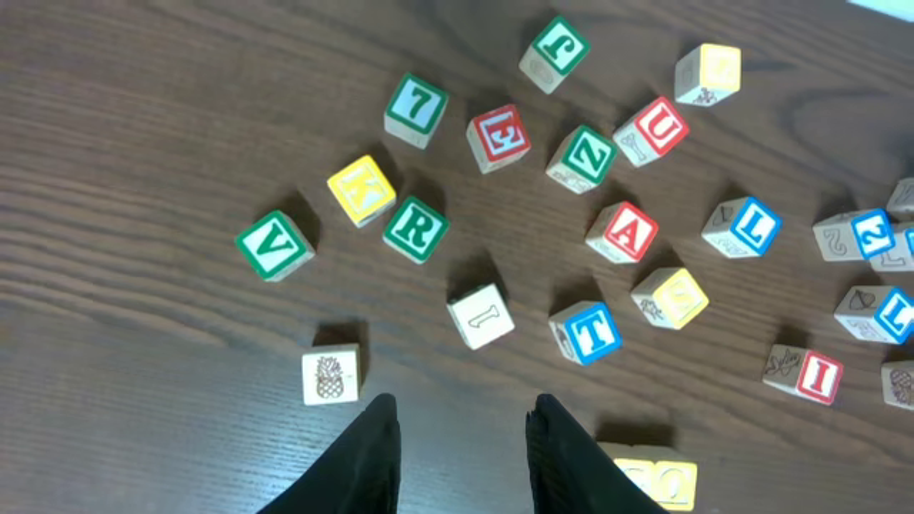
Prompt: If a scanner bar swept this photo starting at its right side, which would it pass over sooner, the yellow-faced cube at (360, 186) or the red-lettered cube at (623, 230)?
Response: the red-lettered cube

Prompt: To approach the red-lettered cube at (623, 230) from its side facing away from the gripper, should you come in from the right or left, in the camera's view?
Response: right

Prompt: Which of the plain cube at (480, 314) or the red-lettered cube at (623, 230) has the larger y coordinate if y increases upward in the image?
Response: the red-lettered cube

